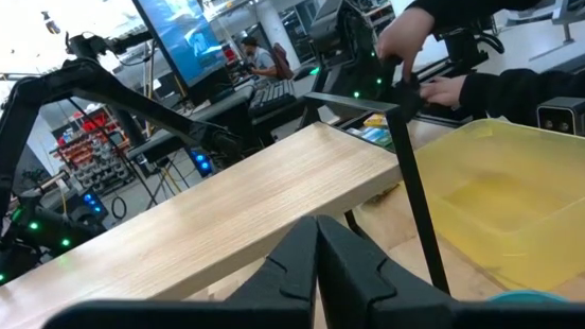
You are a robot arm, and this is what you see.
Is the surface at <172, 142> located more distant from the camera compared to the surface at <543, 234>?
yes
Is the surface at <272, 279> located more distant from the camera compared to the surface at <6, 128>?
no
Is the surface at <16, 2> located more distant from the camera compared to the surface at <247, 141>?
yes
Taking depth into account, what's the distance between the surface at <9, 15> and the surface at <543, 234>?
about 487.1 centimeters
